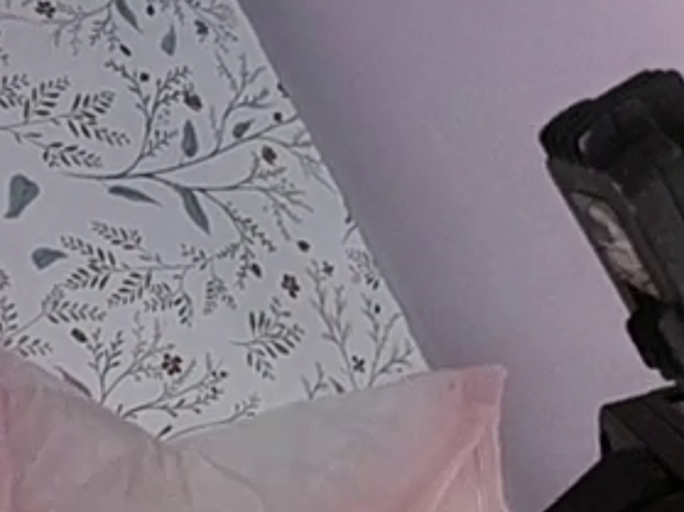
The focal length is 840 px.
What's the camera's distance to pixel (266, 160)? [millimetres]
The camera is 625 mm from pixel (266, 160).
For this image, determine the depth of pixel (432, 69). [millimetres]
660 mm from the camera.
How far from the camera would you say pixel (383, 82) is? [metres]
Pixel (383, 82) sits about 0.686 m away.
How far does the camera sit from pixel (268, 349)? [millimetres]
Estimated at 555 mm.
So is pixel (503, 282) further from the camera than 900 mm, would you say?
Nope
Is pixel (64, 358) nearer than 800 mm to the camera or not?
Yep
